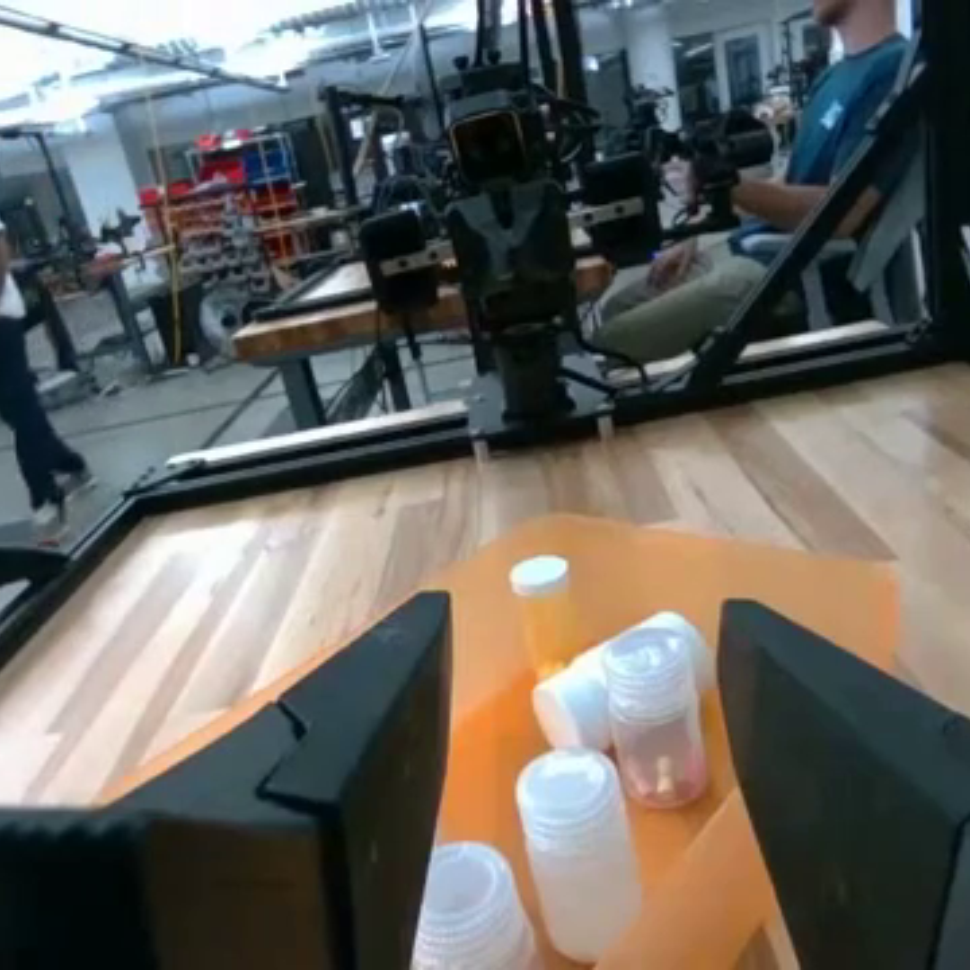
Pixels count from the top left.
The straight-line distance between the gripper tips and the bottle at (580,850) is 18.8 centimeters.
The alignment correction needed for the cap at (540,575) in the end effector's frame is 0.1 centimeters to the left and 11.8 centimeters down.
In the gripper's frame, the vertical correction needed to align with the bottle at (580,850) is 14.3 centimeters down.
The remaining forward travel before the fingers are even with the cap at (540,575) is 26.8 centimeters.
